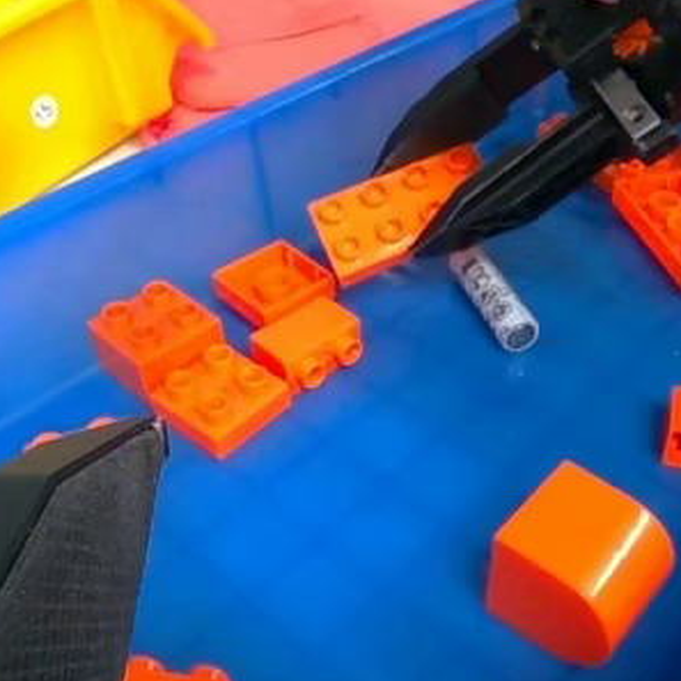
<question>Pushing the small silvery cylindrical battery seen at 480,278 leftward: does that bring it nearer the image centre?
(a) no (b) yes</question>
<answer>b</answer>
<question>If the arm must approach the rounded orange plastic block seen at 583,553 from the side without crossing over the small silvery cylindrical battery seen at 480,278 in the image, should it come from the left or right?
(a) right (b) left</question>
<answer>a</answer>
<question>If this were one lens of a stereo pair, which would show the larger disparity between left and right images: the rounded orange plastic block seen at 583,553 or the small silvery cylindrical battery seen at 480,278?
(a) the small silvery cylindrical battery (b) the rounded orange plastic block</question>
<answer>b</answer>
